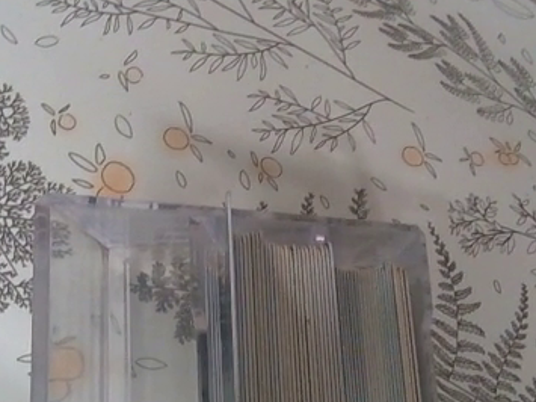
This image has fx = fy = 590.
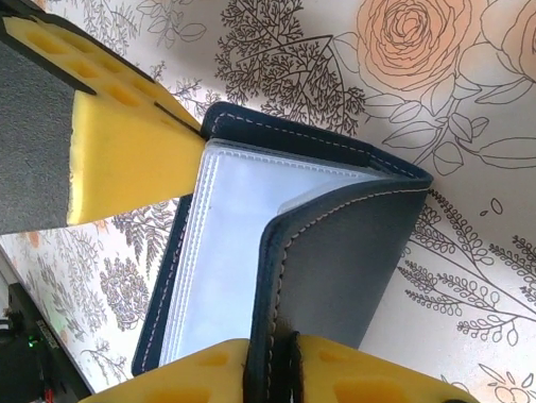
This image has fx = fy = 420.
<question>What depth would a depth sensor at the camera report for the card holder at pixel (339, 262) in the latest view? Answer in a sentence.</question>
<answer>The camera sees the card holder at pixel (339, 262) in the latest view at a depth of 9.6 centimeters.</answer>
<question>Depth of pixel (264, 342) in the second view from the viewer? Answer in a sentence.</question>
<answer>From where the picture was taken, pixel (264, 342) in the second view is about 7.3 centimeters away.</answer>
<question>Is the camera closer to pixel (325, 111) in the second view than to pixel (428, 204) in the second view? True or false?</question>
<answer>False.</answer>
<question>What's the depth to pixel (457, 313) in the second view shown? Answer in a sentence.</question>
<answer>Pixel (457, 313) in the second view shown is at a depth of 12.6 centimeters.</answer>
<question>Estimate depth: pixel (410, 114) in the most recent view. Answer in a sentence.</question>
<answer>Measured from the camera, pixel (410, 114) in the most recent view is 12.9 centimeters away.</answer>
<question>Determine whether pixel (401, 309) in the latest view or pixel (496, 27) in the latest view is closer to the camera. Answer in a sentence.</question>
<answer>Between pixel (401, 309) in the latest view and pixel (496, 27) in the latest view, the lens is nearest to pixel (496, 27) in the latest view.</answer>
